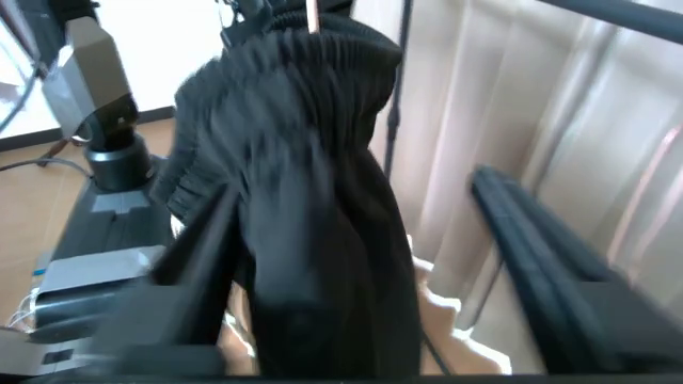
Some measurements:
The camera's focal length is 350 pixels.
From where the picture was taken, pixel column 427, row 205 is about 127 centimetres away.
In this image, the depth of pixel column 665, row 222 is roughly 57 centimetres.
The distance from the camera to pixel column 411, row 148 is 126 centimetres.
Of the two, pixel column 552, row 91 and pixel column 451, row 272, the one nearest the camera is pixel column 552, row 91.
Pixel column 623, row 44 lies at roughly 55 centimetres from the camera.
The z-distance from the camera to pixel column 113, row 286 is 42 centimetres.
